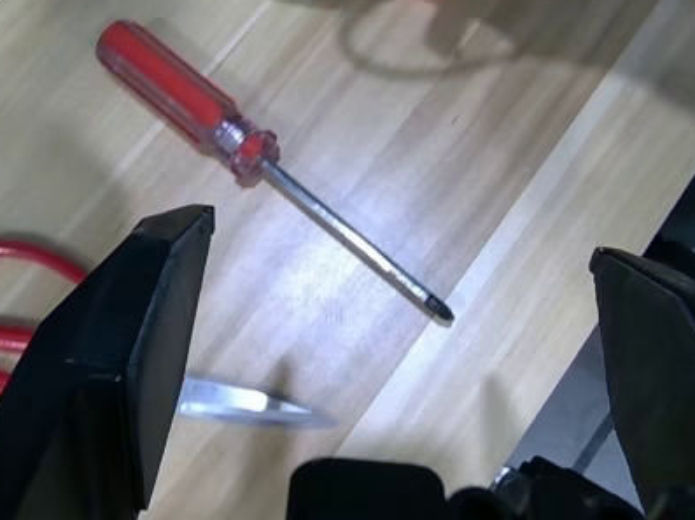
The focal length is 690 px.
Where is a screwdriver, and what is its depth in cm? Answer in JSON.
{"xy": [205, 116], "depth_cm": 27.7}
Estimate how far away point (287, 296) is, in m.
0.28
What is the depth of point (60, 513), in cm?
7.4
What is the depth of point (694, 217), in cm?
54.5
